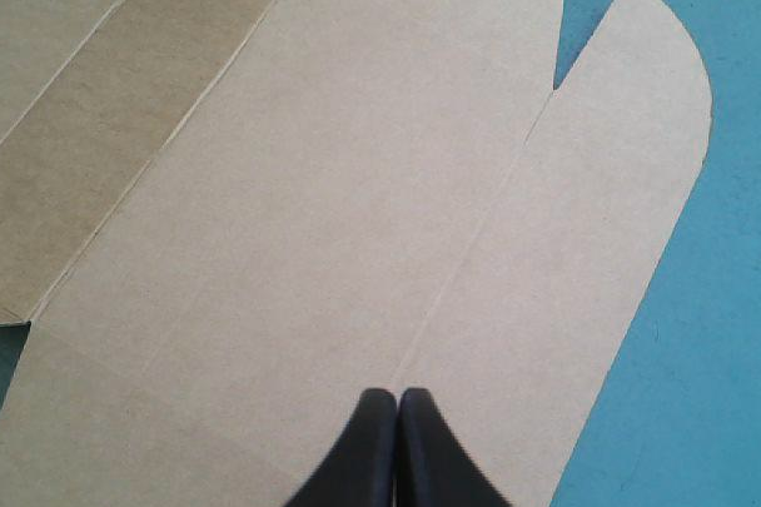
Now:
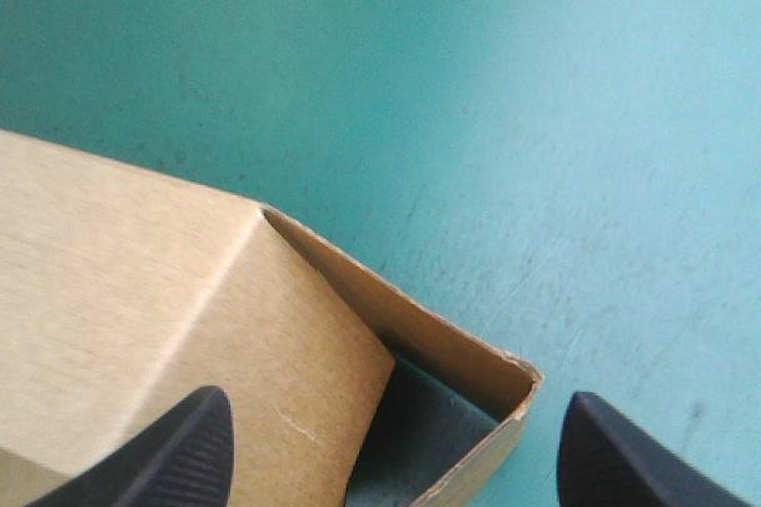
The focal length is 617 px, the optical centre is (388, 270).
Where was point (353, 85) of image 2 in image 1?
out of view
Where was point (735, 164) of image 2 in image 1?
out of view
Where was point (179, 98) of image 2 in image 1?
out of view
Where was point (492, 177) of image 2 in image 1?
out of view
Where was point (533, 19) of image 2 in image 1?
out of view
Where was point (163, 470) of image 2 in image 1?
on the gripper
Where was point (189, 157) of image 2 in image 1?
out of view
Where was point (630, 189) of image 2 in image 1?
out of view
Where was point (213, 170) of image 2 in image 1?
out of view
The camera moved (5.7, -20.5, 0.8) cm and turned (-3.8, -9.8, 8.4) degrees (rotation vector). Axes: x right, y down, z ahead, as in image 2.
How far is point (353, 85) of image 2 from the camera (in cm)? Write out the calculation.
In image 1: out of view, so can't triangulate
Depth ~ 41.1 cm
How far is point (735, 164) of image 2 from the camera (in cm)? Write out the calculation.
In image 1: out of view, so can't triangulate
Depth ~ 35.6 cm
